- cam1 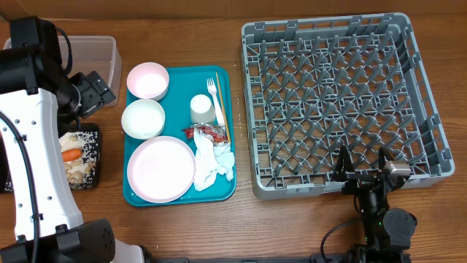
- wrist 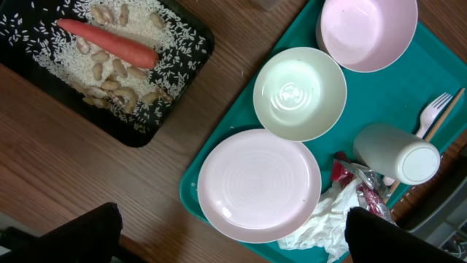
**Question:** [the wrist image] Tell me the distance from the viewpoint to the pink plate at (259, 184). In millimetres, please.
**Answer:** 373

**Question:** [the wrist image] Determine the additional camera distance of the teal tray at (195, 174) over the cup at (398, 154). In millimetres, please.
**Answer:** 74

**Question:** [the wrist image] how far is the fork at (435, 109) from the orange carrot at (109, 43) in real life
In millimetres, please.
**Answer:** 474

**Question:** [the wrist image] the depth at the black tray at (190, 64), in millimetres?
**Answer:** 331

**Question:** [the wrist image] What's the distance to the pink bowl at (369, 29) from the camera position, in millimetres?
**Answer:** 327

